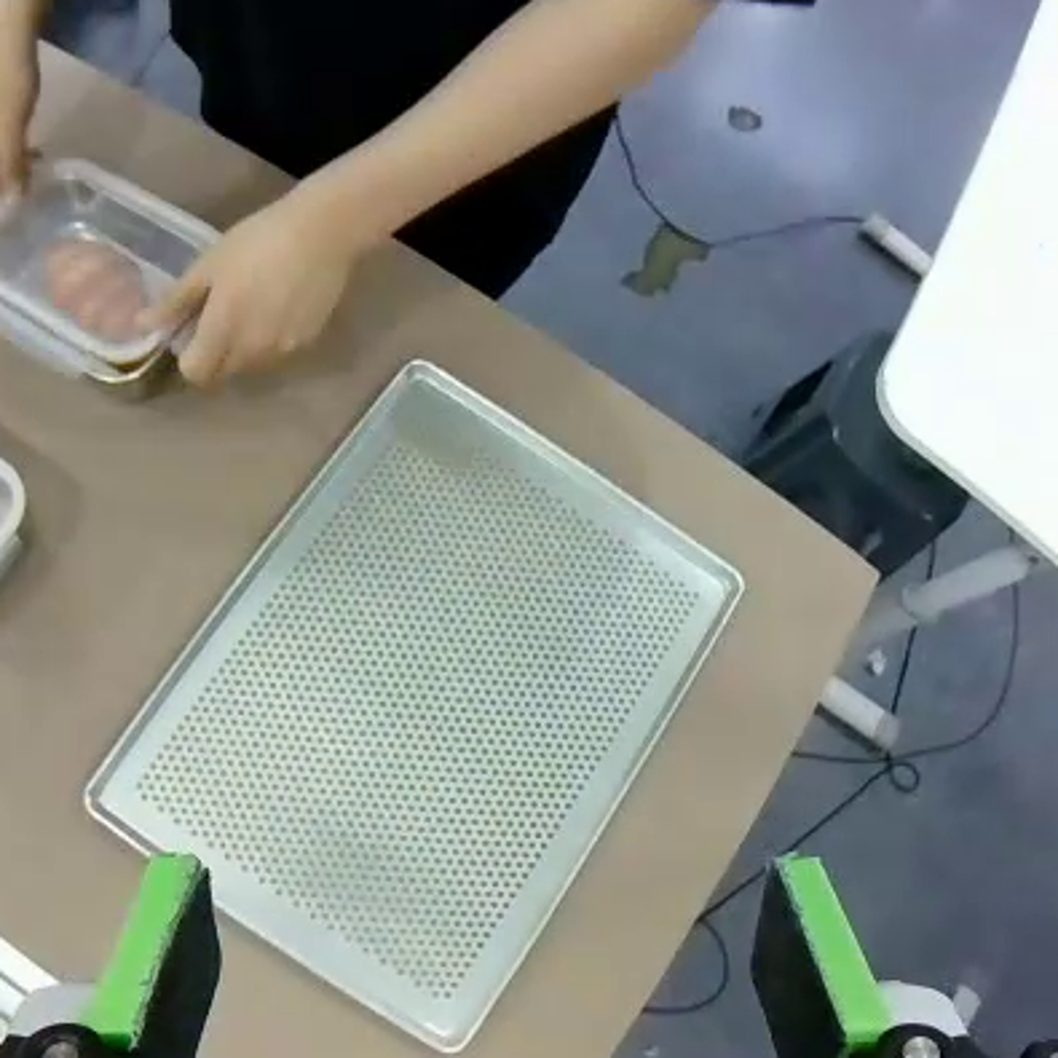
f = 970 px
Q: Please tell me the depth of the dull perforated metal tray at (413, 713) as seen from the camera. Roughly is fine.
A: Around 66 centimetres.
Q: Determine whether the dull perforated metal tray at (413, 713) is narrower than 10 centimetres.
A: no
